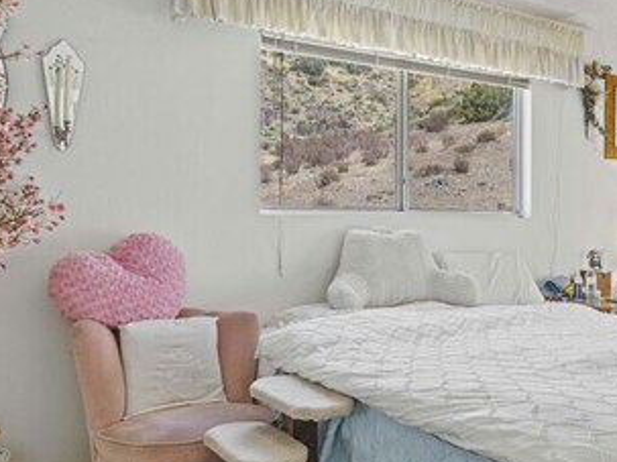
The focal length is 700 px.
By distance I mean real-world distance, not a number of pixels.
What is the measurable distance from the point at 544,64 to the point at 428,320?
2079mm

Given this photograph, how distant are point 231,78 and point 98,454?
1.67 meters

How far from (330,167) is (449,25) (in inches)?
39.2

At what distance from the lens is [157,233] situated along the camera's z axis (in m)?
3.04

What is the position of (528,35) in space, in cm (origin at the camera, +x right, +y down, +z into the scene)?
(127, -113, 387)

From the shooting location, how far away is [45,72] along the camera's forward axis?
2858 mm

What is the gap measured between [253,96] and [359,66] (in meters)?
0.66

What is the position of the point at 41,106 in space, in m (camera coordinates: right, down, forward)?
(-1.01, -0.48, 2.85)

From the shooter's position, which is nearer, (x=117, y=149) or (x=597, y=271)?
(x=117, y=149)

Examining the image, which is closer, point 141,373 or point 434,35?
point 141,373

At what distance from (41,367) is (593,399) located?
211 centimetres

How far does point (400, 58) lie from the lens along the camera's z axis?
367cm

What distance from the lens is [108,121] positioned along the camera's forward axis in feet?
9.72

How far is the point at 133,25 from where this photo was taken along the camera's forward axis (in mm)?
3010

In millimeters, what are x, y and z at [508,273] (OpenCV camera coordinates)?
(1078, 230, 3656)

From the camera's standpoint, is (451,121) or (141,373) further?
(451,121)

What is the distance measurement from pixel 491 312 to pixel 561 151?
1.72 metres

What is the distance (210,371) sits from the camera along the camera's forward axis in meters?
2.64

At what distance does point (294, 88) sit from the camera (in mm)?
3431

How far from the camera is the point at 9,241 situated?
96.8 inches

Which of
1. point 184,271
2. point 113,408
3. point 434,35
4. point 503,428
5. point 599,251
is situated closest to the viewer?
point 503,428

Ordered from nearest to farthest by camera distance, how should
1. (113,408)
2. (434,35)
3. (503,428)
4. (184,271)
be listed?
(503,428) → (113,408) → (184,271) → (434,35)

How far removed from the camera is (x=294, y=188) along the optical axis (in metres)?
3.43
